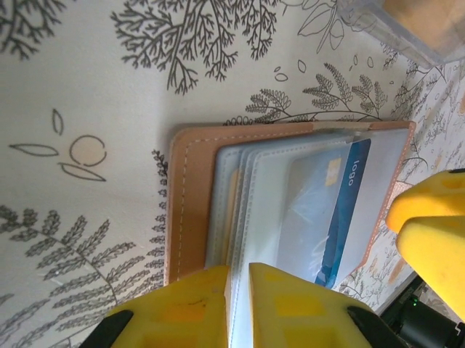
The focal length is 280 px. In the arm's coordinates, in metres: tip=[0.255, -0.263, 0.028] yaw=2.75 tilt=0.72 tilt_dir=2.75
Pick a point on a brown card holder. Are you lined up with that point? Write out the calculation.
Brown card holder: pixel (196, 145)
Spot straight below the gripper: (214, 256)
Gap right in the picture ≈ -0.006 m
Gap up in the picture ≈ 0.047 m
Picture right, in the arm's axes = (cos(yaw), sin(yaw)) = (cos(2.75), sin(2.75)) = (-0.924, 0.382)
Picture up, in the arm's axes = (-sin(yaw), cos(yaw)) = (-0.382, -0.924)
Move = gap right · picture right + gap up · picture up = -0.006 · (-0.924, 0.382) + 0.047 · (-0.382, -0.924) = (-0.012, -0.046) m
Goal = tip + move = (0.255, -0.263) + (-0.012, -0.046) = (0.243, -0.309) m
Length of the move = √((-0.012)² + (-0.046)²) = 0.048 m
Lined up (within 0.02 m)? 0.048 ≥ 0.02, so no
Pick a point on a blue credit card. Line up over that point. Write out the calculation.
Blue credit card: pixel (339, 225)
Spot straight below the gripper: (214, 256)
Gap right in the picture ≈ 0.068 m
Gap up in the picture ≈ -0.012 m (as if seen from straight overhead; perspective puts the point's pixel above the landing spot)
Picture right, in the arm's axes = (cos(yaw), sin(yaw)) = (cos(2.75), sin(2.75)) = (-0.924, 0.382)
Picture up, in the arm's axes = (-sin(yaw), cos(yaw)) = (-0.382, -0.924)
Move = gap right · picture right + gap up · picture up = 0.068 · (-0.924, 0.382) + (-0.012) · (-0.382, -0.924) = (-0.058, 0.037) m
Goal = tip + move = (0.255, -0.263) + (-0.058, 0.037) = (0.197, -0.226) m
Length of the move = √((-0.058)² + 0.037²) = 0.069 m
Lined up already (within 0.02 m)? 0.069 ≥ 0.02, so no
